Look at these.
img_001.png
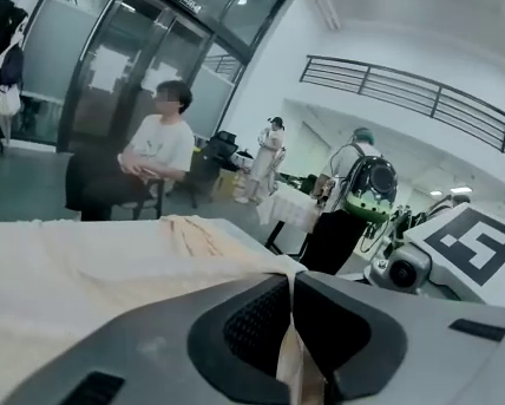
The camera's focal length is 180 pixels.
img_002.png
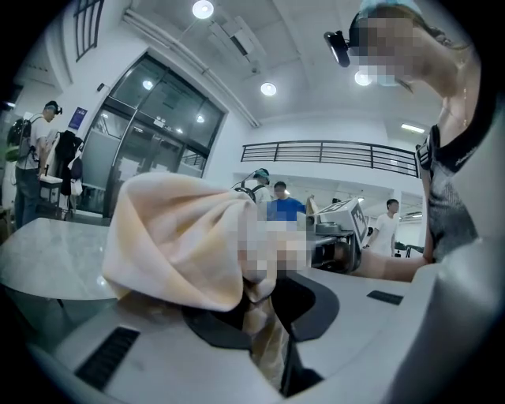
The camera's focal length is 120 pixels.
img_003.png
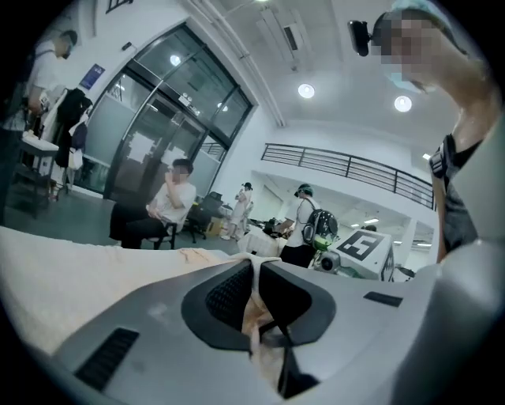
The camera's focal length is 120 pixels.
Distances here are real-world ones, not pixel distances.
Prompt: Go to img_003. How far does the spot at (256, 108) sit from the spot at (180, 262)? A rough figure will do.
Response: 15 feet

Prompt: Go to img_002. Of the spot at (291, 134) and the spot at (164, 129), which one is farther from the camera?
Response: the spot at (291, 134)

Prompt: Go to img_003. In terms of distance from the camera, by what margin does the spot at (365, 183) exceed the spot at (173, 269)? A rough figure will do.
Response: 7 feet

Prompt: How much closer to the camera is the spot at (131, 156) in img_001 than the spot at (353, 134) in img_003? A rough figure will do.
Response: 6 feet

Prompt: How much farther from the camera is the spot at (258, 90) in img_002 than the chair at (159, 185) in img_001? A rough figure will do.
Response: 6 feet

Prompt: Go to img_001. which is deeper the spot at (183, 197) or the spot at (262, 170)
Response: the spot at (262, 170)

